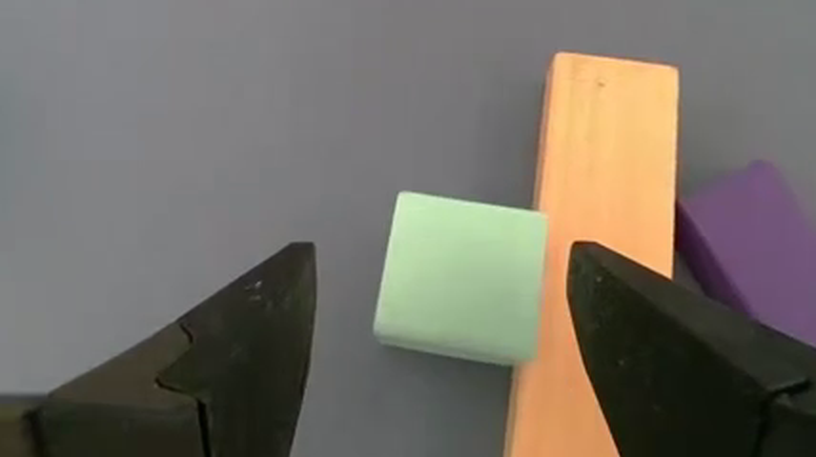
1. Across the image, toward the long salmon-orange flat bar near x=607, y=168, which way does the small mint-green cube near x=462, y=277 need to go? Left or right? Answer in JSON.
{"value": "right"}
2. When the purple bar near x=792, y=273 is moved to the small mint-green cube near x=462, y=277, does it go right or left in the photo? Answer in JSON.
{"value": "left"}
3. Does the small mint-green cube near x=462, y=277 have a width smaller than 2 in? Answer in JSON.
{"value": true}
4. To head to the purple bar near x=792, y=273, should the long salmon-orange flat bar near x=607, y=168 move down or up in the image? Answer in JSON.
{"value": "down"}
5. For the long salmon-orange flat bar near x=607, y=168 to reach the small mint-green cube near x=462, y=277, which vertical direction in the image does it need to move? Answer in JSON.
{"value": "down"}
